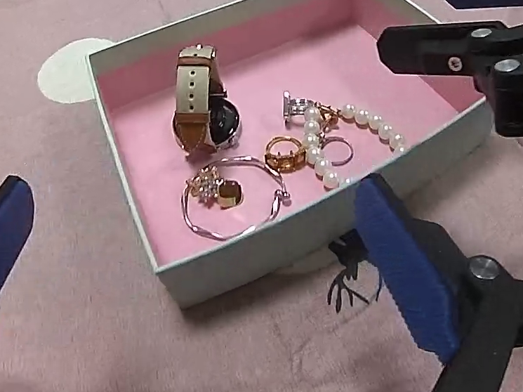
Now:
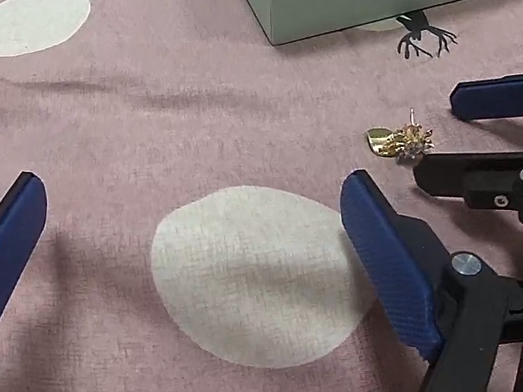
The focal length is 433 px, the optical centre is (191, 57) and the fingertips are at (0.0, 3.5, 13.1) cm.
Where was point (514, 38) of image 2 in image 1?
[473, 241]
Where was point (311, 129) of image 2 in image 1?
out of view
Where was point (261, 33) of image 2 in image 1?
[166, 293]
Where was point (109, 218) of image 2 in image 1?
out of view
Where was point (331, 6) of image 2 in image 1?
[244, 267]
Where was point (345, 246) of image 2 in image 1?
out of view
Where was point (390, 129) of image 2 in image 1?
out of view
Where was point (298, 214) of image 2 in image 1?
out of view
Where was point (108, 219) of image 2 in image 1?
out of view
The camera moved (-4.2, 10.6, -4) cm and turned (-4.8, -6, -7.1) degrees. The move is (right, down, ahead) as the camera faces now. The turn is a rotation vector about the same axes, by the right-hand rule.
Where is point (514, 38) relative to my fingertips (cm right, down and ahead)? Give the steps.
Same point in image 1: (473, 241)
Lens distortion: too large to triangulate
Depth ≈ 19.9 cm
Right of the camera ≈ 18.7 cm
Down from the camera ≈ -1.1 cm
Offset = (right, down, depth) - fingertips = (18.7, -1.1, 19.9) - (0.0, 3.5, 13.1) = (18.7, -4.6, 6.8) cm
Is that point where the fingertips would close? no
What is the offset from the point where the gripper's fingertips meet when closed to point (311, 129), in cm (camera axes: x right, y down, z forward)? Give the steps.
Same point in image 1: out of view, so can't triangulate
Depth ≈ 17.2 cm
Right of the camera ≈ 4.9 cm
Down from the camera ≈ 3.0 cm
Offset = (right, down, depth) - fingertips = (4.9, 3.0, 17.2) - (0.0, 3.5, 13.1) = (4.9, -0.5, 4.1) cm
Is that point where the fingertips would close? no
